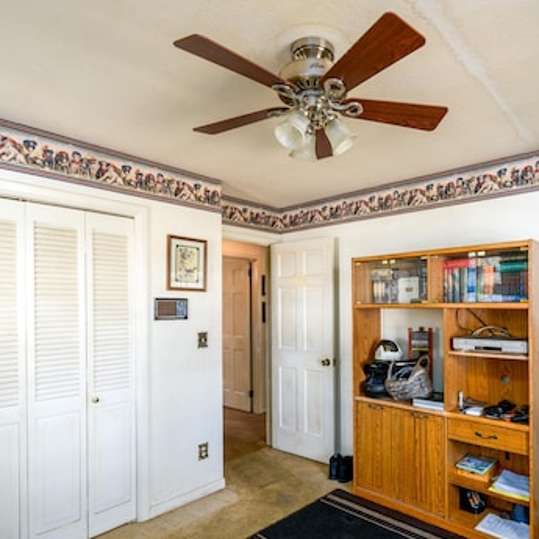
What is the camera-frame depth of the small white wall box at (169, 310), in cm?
301.6
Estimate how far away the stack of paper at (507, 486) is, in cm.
258.0
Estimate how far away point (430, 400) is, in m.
2.900
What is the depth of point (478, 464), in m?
2.756
